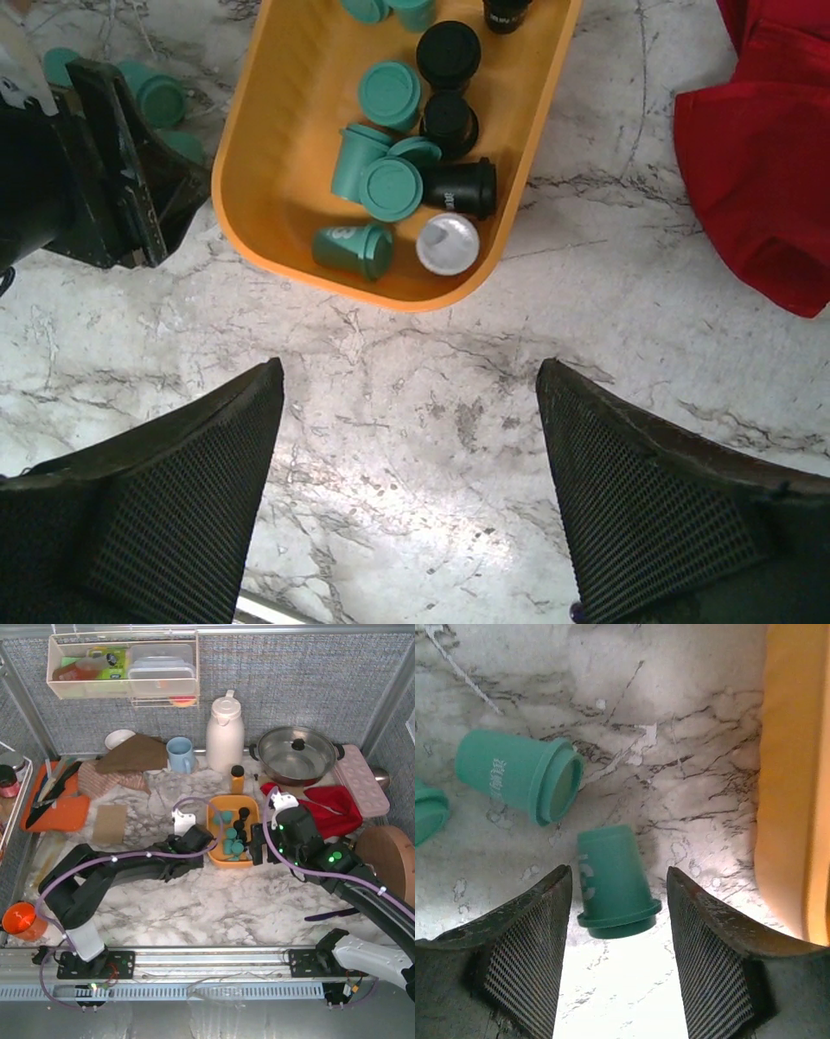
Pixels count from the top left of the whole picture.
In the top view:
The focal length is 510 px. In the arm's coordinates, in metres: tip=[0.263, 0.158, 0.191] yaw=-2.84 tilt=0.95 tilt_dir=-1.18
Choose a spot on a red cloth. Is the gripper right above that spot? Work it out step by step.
Red cloth: pixel (767, 156)
Spot straight below the gripper: (447, 361)
Gap right in the image ≈ 0.177 m
Gap up in the image ≈ 0.111 m
Image right, in the arm's axes = (cos(yaw), sin(yaw)) = (cos(-2.84), sin(-2.84)) = (-0.955, -0.297)
Image up, in the arm's axes = (-sin(yaw), cos(yaw)) = (0.297, -0.955)
Move = gap right × image right + gap up × image up = 0.177 × (-0.955, -0.297) + 0.111 × (0.297, -0.955) = (-0.136, -0.159) m
Target = tip + move = (0.263, 0.158) + (-0.136, -0.159) = (0.127, -0.001) m
Length of the move = √((-0.136)² + (-0.159)²) = 0.209 m
Lined up (within 0.02 m)? 0.209 ≥ 0.02, so no
